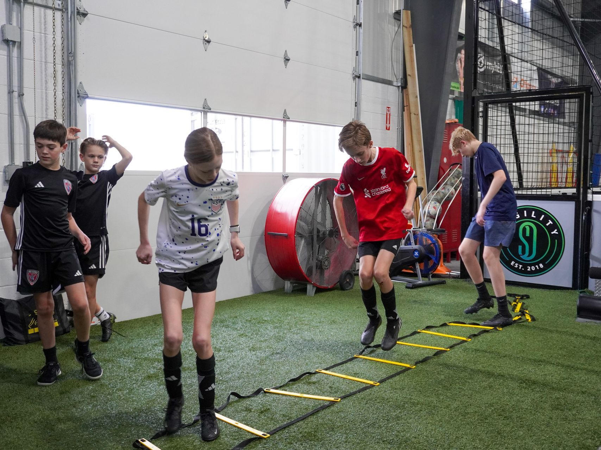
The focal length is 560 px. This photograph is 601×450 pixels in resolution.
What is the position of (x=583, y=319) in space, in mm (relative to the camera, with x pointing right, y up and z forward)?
(2469, -821, 4870)

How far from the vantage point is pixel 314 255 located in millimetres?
6062

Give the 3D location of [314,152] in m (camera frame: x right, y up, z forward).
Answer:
(0.18, 0.94, 7.26)

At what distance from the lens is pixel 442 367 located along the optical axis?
3.59m

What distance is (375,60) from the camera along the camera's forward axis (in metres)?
7.92

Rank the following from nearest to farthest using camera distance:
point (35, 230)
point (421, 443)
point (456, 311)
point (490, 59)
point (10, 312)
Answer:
1. point (421, 443)
2. point (35, 230)
3. point (10, 312)
4. point (456, 311)
5. point (490, 59)

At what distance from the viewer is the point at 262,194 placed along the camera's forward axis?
20.8ft

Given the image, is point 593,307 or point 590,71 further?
point 590,71

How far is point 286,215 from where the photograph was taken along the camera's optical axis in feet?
19.2

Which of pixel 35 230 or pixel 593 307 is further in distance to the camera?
pixel 593 307

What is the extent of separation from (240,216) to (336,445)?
3844 millimetres

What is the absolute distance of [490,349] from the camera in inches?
158

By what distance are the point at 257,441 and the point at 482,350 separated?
80.6 inches

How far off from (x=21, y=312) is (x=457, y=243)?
258 inches

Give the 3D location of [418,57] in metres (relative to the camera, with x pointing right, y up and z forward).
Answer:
(1.74, 2.48, 8.26)

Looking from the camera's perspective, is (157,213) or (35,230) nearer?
(35,230)

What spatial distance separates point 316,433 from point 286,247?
3310mm

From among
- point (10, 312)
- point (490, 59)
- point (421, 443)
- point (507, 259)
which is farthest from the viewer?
point (490, 59)

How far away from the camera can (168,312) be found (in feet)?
8.43

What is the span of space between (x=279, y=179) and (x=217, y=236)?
391 cm

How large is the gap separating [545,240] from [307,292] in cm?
282

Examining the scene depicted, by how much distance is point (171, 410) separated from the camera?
2.66 meters

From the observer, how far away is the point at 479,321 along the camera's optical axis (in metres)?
4.90
